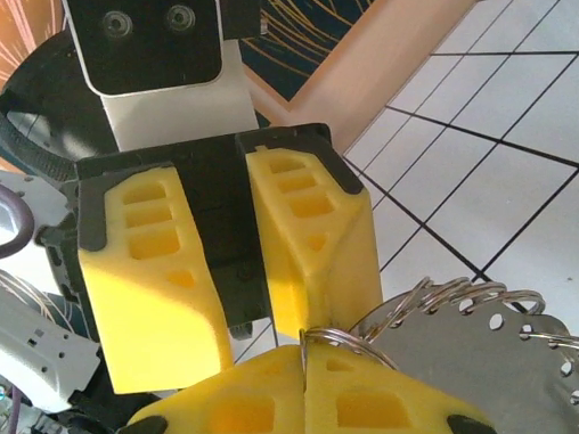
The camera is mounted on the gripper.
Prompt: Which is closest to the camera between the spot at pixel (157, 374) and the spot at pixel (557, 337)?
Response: spot at pixel (157, 374)

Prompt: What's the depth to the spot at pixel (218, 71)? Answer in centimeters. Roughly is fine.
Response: 15

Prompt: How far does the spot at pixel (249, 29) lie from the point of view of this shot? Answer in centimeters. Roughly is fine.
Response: 15

